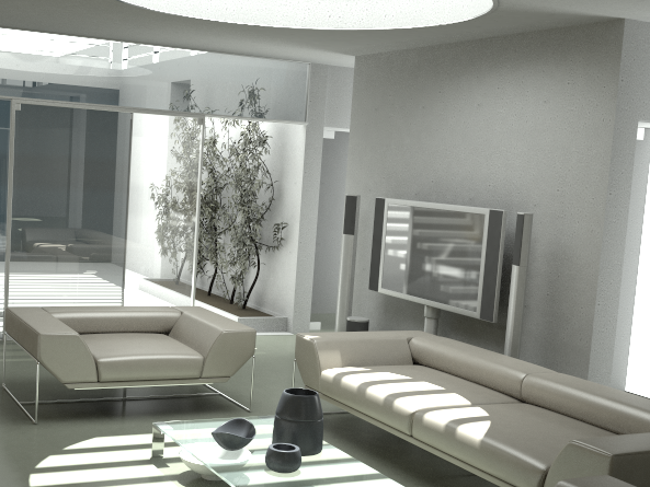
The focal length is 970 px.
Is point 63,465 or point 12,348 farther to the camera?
point 12,348

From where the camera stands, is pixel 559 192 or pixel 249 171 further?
pixel 249 171

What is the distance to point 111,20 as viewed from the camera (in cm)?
738

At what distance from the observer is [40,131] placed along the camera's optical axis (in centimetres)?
830

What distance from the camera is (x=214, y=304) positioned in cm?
1060

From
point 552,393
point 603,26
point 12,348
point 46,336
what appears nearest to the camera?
point 552,393

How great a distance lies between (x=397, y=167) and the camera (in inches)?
325

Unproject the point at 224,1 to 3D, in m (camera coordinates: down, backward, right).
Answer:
(-1.76, -7.09, -0.74)

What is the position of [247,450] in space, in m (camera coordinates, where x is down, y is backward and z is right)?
(1.07, -4.98, -0.40)

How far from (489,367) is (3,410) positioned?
3056 millimetres

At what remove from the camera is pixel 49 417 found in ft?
19.7

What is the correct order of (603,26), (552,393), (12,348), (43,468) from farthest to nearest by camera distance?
(12,348)
(603,26)
(552,393)
(43,468)

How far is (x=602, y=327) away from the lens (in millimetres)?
6337

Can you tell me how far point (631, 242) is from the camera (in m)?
6.62

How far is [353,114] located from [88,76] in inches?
94.2

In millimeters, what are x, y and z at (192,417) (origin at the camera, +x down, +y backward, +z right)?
(1140, -6280, -867)

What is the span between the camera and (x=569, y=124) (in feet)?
21.4

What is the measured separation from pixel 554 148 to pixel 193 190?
367 centimetres

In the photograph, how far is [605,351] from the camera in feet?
20.9

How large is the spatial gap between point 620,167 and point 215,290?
20.3 ft

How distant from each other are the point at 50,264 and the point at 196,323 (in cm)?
236

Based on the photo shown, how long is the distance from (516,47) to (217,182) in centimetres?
489

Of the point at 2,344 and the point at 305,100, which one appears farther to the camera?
the point at 305,100
